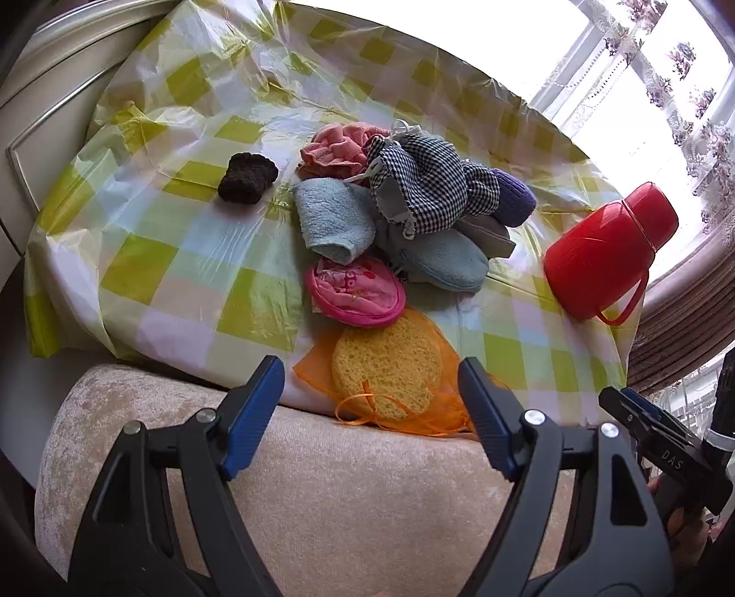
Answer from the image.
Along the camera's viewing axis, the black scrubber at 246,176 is 0.216 m out.
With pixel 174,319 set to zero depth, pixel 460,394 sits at -0.053 m.
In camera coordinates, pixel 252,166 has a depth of 0.223 m.
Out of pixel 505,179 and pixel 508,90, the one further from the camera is pixel 508,90.
